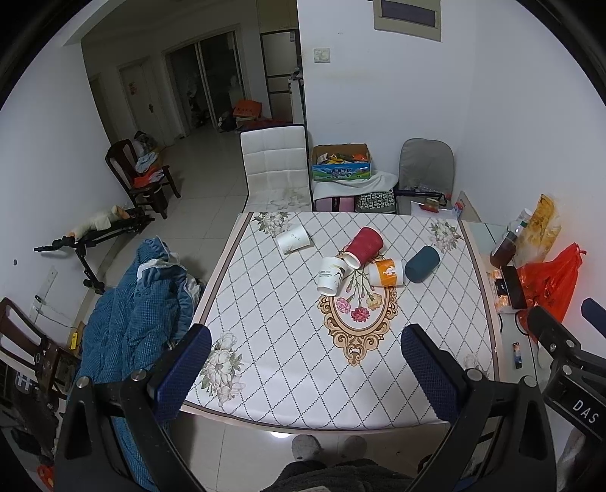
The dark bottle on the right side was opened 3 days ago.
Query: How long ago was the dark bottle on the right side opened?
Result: The dark bottle was opened 3 days ago.
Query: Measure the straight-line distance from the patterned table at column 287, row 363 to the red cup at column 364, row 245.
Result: Approximately 38.3 centimetres.
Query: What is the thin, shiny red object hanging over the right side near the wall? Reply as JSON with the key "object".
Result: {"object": "plastic bag"}
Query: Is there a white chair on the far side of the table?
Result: Yes, there is.
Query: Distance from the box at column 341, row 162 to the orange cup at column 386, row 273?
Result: They're about 91.0 centimetres apart.
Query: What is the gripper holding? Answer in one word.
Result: Nothing
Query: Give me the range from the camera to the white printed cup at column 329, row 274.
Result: Depth: 60.8 centimetres.
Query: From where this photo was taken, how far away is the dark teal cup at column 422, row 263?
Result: About 60.7 centimetres.
